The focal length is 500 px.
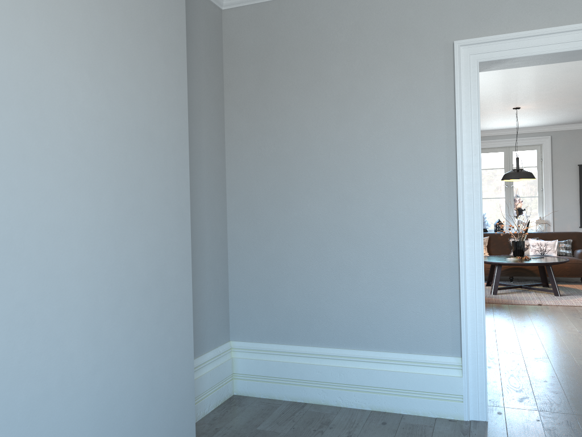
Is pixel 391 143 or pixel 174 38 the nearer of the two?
pixel 174 38

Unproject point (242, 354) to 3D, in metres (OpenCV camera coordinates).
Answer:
(-0.33, 0.95, 3.44)

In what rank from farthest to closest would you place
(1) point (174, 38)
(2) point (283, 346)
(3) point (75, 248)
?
(2) point (283, 346) > (1) point (174, 38) > (3) point (75, 248)

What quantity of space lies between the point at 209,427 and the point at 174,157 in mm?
1578

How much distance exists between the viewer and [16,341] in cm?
159

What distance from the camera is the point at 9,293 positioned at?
5.13 feet

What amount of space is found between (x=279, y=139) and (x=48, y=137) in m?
1.82

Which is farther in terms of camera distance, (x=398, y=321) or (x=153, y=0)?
(x=398, y=321)

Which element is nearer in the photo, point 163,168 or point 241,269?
point 163,168

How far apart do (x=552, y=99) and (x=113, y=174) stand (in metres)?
6.78

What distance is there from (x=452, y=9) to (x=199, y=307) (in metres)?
2.35

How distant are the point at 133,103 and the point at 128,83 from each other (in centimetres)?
8

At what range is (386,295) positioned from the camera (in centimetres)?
312

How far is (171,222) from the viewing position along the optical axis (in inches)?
94.3

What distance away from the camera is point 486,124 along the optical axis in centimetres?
891

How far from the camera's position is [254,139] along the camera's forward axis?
3.43m

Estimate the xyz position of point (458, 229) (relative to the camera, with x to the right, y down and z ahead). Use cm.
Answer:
(97, 8, 292)

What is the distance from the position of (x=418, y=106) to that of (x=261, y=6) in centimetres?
127

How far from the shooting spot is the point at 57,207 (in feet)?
5.74

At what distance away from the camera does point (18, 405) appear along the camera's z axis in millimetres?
1585

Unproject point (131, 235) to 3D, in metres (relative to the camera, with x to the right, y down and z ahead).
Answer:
(-0.67, 0.08, 2.12)

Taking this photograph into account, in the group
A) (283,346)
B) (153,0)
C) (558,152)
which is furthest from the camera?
(558,152)

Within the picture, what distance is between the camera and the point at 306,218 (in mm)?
3295
